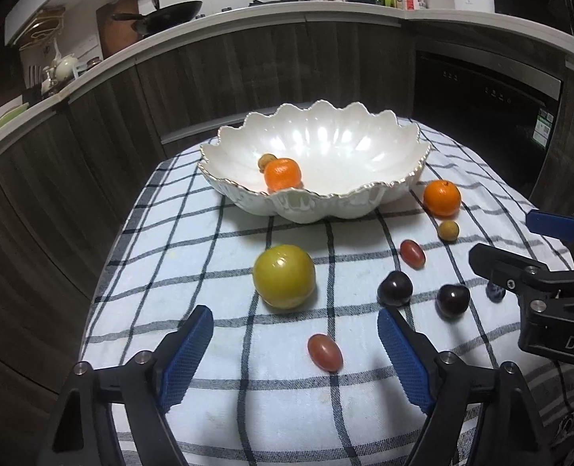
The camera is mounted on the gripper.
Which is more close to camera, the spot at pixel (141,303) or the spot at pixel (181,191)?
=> The spot at pixel (141,303).
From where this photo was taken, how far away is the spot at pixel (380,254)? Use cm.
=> 21.4 cm.
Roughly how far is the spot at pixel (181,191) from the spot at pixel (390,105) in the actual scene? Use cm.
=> 85.9 cm.
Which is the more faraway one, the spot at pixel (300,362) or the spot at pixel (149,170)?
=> The spot at pixel (149,170).
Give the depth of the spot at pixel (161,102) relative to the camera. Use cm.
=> 69.2 cm.
